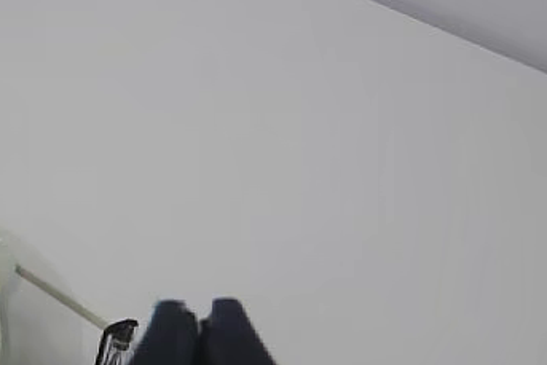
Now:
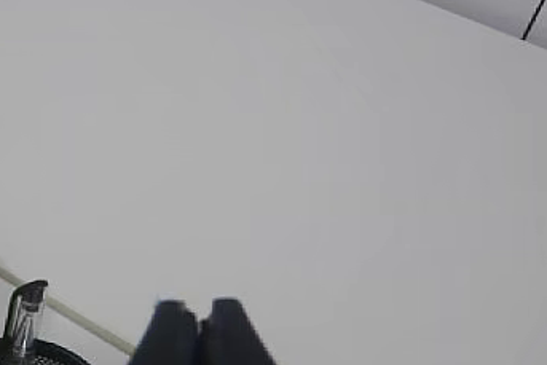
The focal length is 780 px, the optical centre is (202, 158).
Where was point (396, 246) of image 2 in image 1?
[455, 291]
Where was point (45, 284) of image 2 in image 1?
[135, 324]
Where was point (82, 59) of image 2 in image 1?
[144, 94]
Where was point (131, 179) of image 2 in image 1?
[193, 215]
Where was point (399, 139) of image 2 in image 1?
[455, 183]
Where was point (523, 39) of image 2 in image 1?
out of view
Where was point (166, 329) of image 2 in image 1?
on the gripper
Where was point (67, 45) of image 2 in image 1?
[130, 80]
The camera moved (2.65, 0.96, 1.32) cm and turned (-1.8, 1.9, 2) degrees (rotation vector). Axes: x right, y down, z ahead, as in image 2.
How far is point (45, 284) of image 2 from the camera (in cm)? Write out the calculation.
In image 1: (135, 324)
Lens distortion: small
Corrected for the turn = (135, 324) rotated by (1.8, -1.9, -2) degrees = (115, 302)
Shift in x = 115 − 45 = 70 px
Pixels from centre = 115 − 202 = -87 px
Depth = (focal length × move right − pixels from centre × move ahead) / shift = (780 × 2.65 − (-87) × 1.32) / 70 = (2067 − (-114.84)) / 70 = 2181.84 / 70 = 31.2 cm
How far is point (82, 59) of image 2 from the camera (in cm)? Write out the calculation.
In image 1: (144, 94)
Lens distortion: small
Corrected for the turn = (144, 94) rotated by (1.8, -1.9, -2) degrees = (115, 72)
Shift in x = 115 − 82 = 33 px
Pixels from centre = 115 − 202 = -87 px
Depth = (focal length × move right − pixels from centre × move ahead) / shift = (780 × 2.65 − (-87) × 1.32) / 33 = (2067 − (-114.84)) / 33 = 2181.84 / 33 = 66.1 cm
